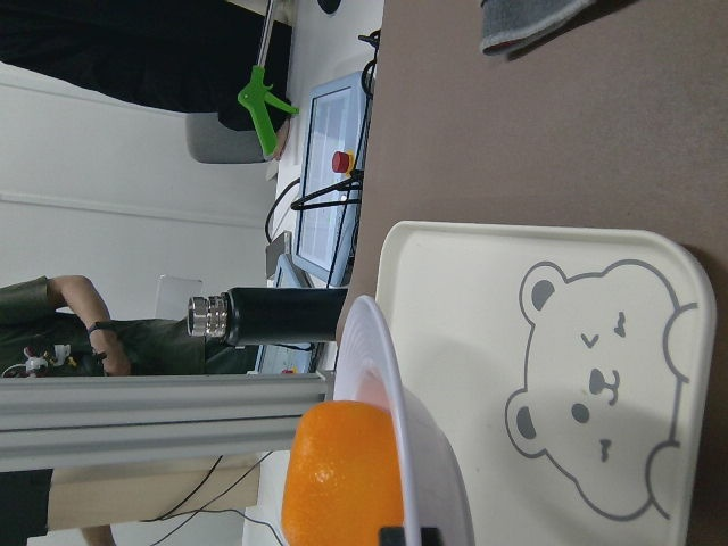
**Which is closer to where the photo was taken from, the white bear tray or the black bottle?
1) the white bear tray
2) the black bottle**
1) the white bear tray

